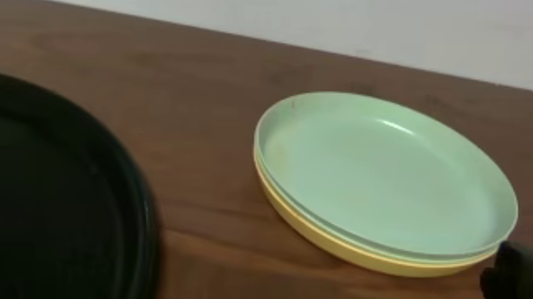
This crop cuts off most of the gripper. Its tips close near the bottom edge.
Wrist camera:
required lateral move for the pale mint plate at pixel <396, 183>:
Right
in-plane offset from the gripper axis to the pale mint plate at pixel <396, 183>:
Right 5.5 inches and down 6.1 inches
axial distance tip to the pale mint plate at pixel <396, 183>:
10.7 inches
